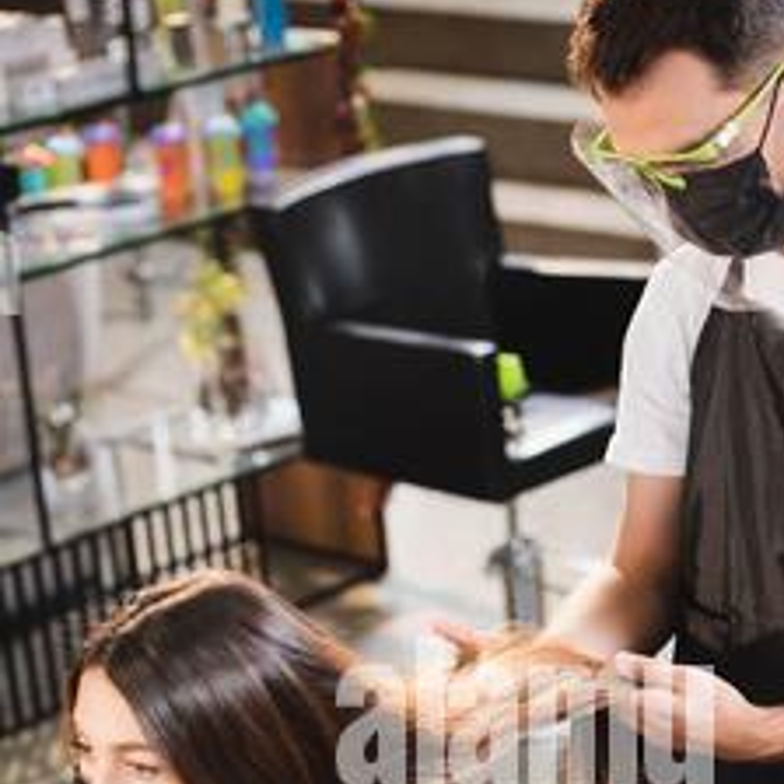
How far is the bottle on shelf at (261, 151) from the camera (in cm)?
527.0
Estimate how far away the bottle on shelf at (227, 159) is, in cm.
521.5
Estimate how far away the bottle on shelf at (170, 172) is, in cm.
518.0
